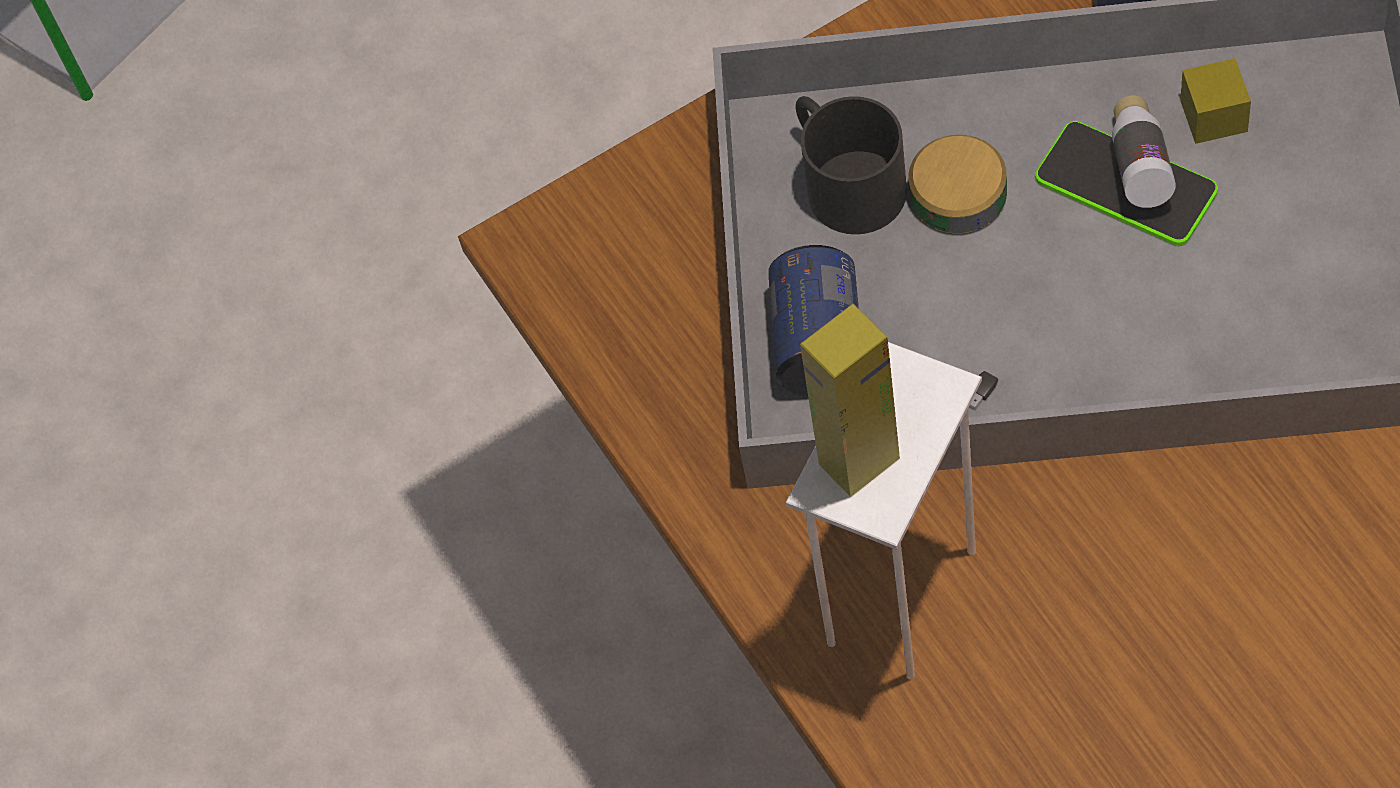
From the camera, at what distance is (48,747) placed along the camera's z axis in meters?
3.052

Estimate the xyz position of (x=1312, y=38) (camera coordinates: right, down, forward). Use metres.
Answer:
(0.545, -0.316, 2.537)

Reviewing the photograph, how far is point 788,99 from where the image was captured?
2.566m

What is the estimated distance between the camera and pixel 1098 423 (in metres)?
2.316

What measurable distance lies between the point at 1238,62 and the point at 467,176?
3.641 feet

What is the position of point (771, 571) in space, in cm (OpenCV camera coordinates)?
(5.9, 14.6, 234.6)

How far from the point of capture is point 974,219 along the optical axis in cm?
245.8

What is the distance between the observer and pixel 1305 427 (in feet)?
7.681

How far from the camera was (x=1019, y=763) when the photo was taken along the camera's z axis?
2.242m

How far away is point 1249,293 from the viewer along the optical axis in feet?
7.937

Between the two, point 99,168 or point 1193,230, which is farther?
point 99,168

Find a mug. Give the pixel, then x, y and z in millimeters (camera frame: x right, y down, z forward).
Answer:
(852,163), at (135, -204, 2521)

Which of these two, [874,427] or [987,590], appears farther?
[987,590]

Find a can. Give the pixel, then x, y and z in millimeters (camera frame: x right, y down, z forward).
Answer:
(806, 303), at (89, -75, 2376)

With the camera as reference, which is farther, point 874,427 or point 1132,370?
point 1132,370

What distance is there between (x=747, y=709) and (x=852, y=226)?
70.0 cm

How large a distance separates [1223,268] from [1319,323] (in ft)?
0.312

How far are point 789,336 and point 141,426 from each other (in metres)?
1.118

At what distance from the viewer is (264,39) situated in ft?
11.411
